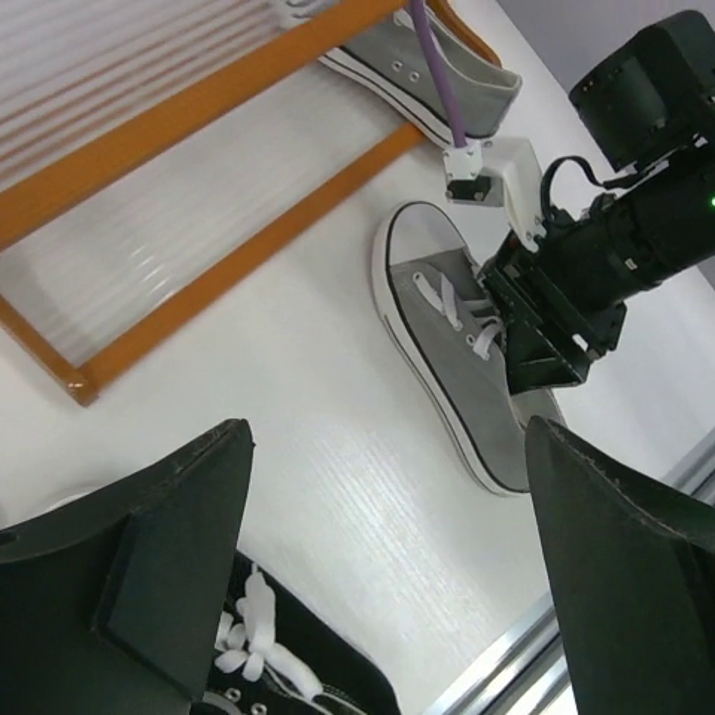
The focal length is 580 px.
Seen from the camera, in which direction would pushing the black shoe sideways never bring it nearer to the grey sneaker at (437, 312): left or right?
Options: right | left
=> left
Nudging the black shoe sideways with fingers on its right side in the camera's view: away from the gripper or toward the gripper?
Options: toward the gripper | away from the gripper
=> away from the gripper
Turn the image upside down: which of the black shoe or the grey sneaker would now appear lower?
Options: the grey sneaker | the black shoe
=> the grey sneaker
